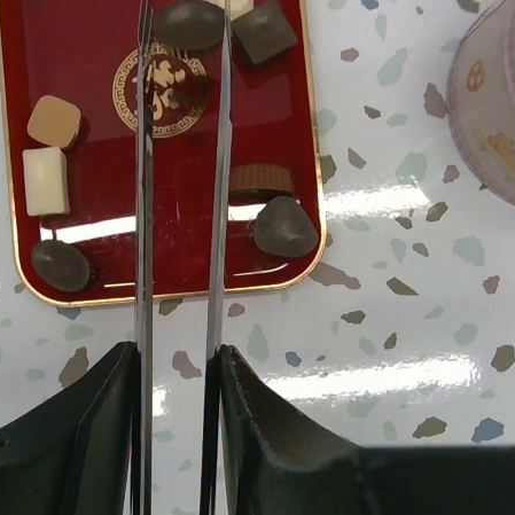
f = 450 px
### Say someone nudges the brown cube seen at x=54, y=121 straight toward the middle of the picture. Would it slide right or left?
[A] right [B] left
A

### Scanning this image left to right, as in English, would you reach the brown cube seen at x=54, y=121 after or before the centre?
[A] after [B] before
B

